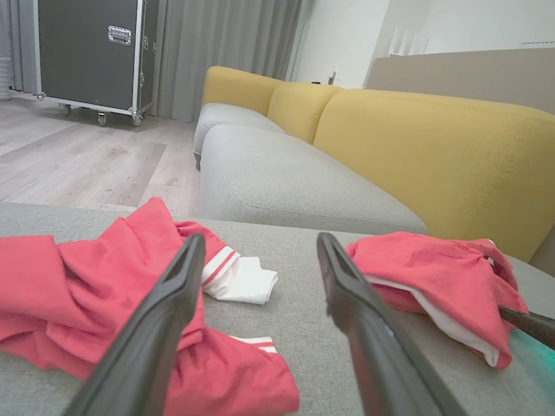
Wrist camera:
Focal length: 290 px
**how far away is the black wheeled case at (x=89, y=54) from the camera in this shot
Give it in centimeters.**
About 199.4 centimetres

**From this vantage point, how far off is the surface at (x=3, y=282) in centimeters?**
About 15.9 centimetres

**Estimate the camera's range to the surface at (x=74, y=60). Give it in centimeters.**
About 198.4 centimetres

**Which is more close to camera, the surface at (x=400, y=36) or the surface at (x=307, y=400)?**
The surface at (x=307, y=400)

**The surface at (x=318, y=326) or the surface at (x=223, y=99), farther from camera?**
The surface at (x=223, y=99)

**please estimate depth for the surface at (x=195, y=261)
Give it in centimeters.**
About 8.7 centimetres

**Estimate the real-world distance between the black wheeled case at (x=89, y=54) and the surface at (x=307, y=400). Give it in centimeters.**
About 259.7 centimetres

